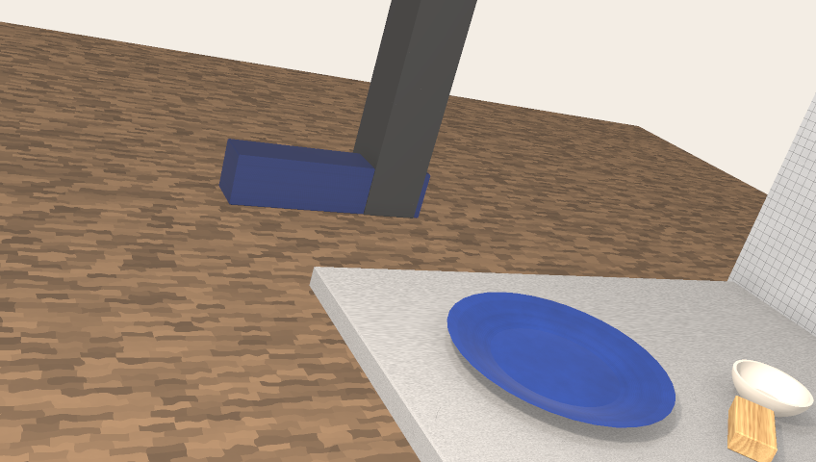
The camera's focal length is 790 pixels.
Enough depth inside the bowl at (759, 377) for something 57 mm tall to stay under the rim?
No

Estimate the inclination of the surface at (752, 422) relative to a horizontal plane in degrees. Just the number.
0

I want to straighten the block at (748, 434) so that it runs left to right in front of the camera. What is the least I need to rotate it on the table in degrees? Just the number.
67

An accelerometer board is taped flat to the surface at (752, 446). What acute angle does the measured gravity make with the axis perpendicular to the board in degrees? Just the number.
90

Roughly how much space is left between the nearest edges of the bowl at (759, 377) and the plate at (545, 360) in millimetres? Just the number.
92

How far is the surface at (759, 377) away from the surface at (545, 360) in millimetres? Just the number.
297

